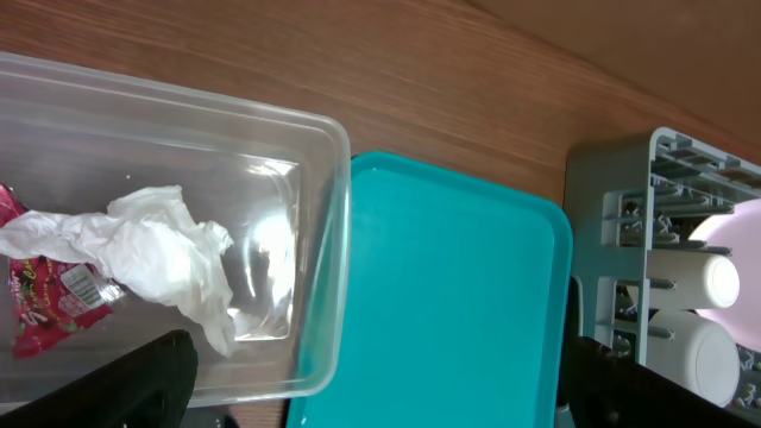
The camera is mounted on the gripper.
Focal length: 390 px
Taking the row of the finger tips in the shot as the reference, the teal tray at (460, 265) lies above it.
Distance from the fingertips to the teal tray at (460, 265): 33 centimeters.
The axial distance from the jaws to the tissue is 15 centimeters.
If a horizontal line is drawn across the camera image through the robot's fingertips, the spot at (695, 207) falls above it.
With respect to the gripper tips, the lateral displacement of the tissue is 15 centimeters to the left.
